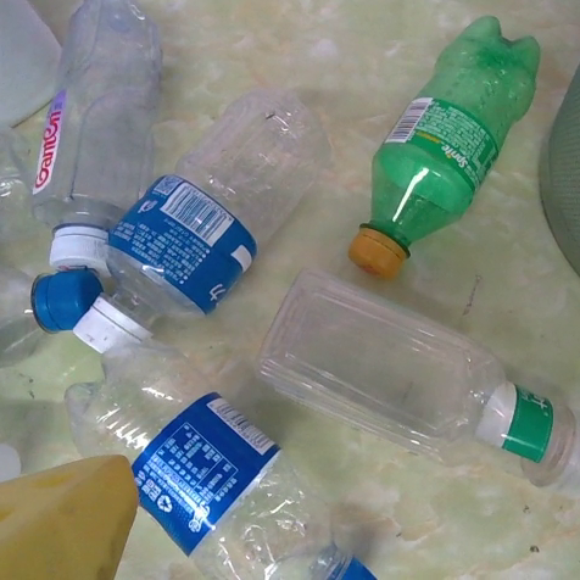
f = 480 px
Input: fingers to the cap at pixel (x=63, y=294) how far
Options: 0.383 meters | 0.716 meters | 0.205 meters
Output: 0.205 meters
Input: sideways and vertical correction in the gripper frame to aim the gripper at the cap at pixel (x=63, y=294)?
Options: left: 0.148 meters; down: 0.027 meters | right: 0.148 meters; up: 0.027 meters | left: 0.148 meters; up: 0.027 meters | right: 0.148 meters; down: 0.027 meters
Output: left: 0.148 meters; down: 0.027 meters
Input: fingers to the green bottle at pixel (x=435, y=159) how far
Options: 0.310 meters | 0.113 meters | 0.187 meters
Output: 0.187 meters
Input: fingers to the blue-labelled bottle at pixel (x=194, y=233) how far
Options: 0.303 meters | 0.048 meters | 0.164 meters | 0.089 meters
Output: 0.164 meters
